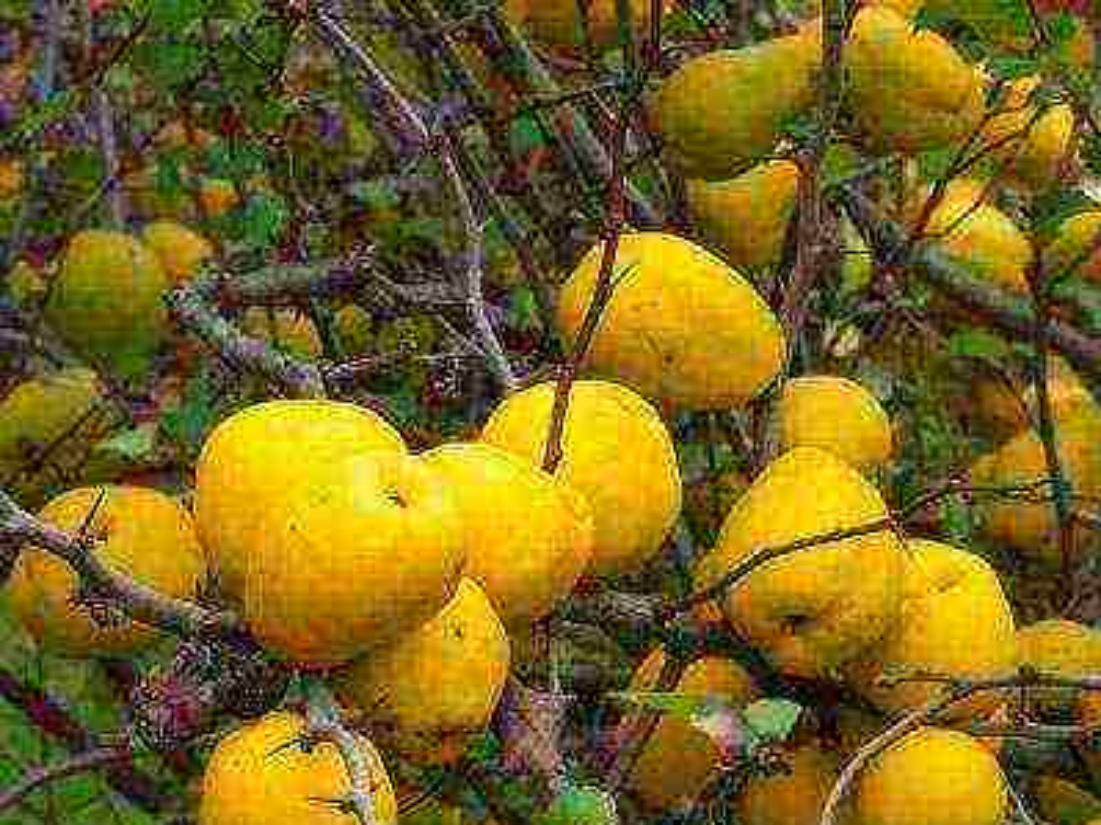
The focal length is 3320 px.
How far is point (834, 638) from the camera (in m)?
0.77
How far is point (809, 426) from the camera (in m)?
0.85
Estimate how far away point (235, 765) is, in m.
0.68
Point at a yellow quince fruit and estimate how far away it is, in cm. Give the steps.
Position in the image: (674, 324)
Edges: (569, 277), (782, 368)
Size in pixels = sqrt((782 - 569)**2 + (368 - 277)**2) = 232 px
Physical size ~ 5.6 cm
Distance = focal length * physical size / size in pixels = 3320 * 5.6 / 232 = 80.1 cm
